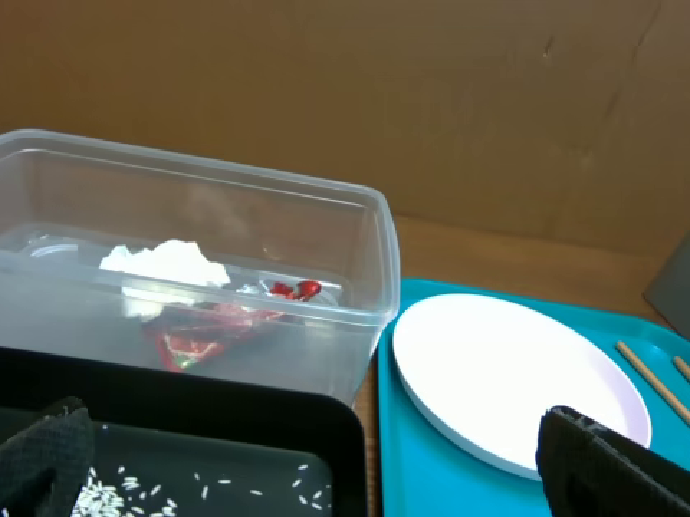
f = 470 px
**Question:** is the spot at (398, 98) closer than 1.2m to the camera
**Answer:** Yes.

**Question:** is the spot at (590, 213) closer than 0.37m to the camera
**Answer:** No.

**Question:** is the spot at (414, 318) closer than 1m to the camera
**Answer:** Yes.

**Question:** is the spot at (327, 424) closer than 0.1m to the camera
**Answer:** No.

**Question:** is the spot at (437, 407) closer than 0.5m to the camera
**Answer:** Yes.

